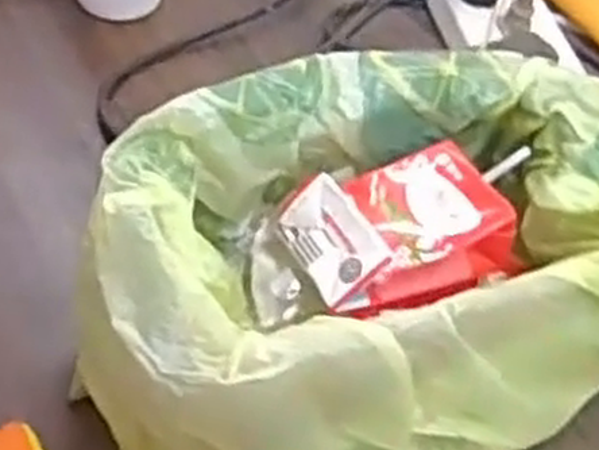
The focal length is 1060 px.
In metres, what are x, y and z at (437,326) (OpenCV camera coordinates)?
(0.060, 0.043, 0.474)

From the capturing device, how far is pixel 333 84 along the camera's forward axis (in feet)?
1.813

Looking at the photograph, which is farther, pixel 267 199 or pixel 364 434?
pixel 267 199

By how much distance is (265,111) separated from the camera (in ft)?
1.715

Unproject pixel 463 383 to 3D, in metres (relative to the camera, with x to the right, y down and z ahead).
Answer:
(0.073, 0.070, 0.488)

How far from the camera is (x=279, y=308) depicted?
53.8 cm

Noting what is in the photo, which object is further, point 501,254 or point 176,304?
point 501,254

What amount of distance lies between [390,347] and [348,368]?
21 mm

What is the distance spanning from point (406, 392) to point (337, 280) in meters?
0.066

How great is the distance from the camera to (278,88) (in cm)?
53.2

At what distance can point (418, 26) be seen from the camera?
76.9 cm

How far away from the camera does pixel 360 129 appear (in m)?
0.548

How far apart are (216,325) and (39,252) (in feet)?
0.549

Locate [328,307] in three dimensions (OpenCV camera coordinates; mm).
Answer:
(13, 38, 510)

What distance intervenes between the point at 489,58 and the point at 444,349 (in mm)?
179

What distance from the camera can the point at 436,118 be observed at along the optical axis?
56.1cm

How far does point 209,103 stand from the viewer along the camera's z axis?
0.512 m

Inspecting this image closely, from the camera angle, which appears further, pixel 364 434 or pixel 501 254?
pixel 501 254

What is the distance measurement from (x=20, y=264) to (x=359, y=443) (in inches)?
8.59

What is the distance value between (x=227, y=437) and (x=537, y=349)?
153 mm

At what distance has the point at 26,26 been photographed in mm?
709
